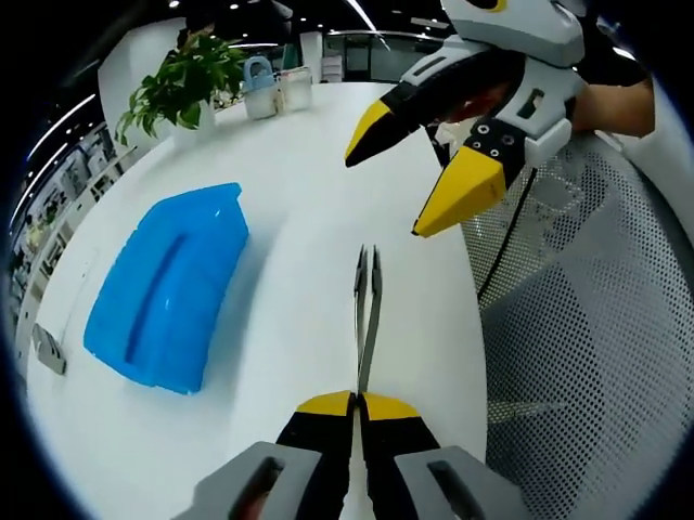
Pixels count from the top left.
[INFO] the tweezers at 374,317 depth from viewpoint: 15.4 cm
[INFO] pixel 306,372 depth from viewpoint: 13.3 cm
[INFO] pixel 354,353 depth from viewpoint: 14.0 cm
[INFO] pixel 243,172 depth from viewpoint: 28.2 cm
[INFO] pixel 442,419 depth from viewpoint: 11.3 cm
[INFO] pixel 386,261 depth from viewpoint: 18.3 cm
